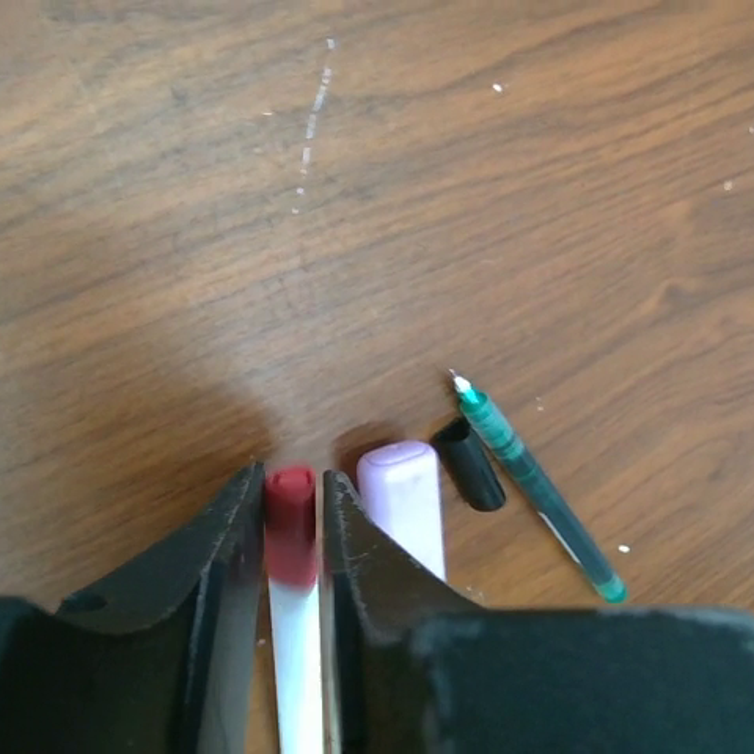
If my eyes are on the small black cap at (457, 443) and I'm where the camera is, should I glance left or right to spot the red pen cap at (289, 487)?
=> left
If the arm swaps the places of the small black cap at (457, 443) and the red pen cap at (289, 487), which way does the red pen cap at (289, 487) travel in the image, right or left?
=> right
